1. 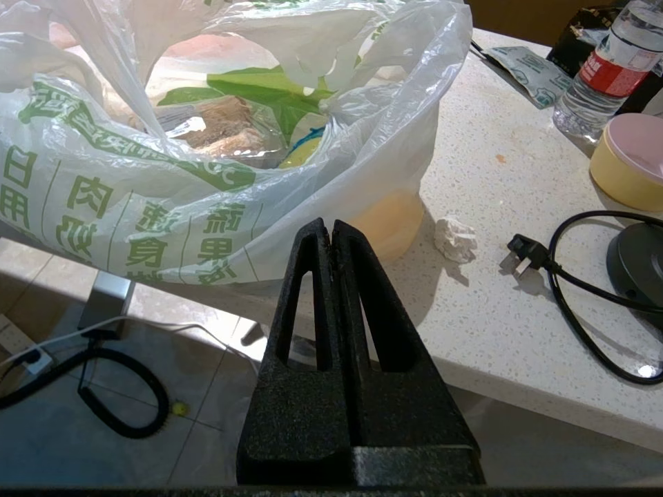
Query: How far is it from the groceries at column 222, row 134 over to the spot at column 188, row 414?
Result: approximately 857 mm
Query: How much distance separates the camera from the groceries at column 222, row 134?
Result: approximately 440 mm
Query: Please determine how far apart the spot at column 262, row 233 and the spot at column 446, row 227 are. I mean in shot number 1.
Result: approximately 199 mm
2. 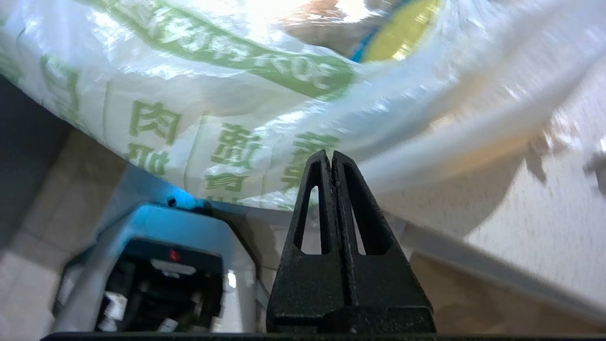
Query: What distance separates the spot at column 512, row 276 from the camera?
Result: approximately 277 mm
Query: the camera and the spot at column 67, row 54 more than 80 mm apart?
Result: yes
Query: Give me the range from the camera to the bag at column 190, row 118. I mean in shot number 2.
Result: approximately 176 mm
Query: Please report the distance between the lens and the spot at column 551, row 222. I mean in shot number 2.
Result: approximately 275 mm
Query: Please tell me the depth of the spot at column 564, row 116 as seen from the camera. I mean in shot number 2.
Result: approximately 287 mm
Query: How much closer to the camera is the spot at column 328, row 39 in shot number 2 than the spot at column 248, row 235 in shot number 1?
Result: 65 mm
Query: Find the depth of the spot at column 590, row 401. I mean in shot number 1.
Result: approximately 364 mm
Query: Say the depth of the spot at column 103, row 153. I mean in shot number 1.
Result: approximately 296 mm
